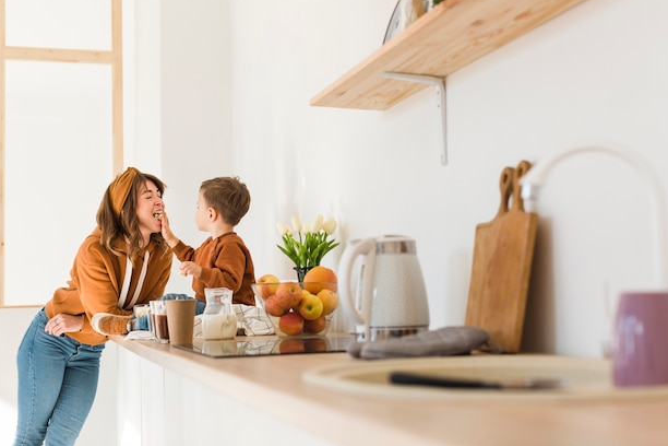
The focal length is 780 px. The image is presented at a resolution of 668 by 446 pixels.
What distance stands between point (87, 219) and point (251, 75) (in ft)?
6.22

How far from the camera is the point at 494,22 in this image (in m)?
1.29

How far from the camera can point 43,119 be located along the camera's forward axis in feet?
15.6

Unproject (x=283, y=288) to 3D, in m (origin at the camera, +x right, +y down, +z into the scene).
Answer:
(-0.12, 0.15, 1.80)

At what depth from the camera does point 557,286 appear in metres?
1.26

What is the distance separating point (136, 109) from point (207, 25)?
2.58ft

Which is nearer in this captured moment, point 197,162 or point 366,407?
point 366,407

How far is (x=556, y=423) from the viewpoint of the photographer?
0.61m

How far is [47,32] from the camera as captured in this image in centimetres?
440

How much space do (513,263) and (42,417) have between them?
2347mm

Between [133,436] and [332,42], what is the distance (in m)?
1.95

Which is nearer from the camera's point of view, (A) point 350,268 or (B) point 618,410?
(B) point 618,410

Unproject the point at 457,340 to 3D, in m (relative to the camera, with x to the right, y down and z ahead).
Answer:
(0.18, 0.17, 1.12)

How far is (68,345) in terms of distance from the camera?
2.97 m

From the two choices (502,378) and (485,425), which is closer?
(485,425)

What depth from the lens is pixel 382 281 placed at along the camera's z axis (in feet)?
4.56

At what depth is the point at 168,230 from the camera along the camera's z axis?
2.65 m

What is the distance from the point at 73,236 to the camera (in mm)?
4574

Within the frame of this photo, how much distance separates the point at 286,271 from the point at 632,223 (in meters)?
1.66

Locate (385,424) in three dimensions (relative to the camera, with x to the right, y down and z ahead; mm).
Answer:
(40, 156, 604)

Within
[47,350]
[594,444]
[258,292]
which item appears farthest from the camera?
[47,350]

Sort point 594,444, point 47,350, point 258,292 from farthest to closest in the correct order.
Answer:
point 47,350 → point 258,292 → point 594,444

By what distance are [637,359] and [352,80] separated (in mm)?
1010
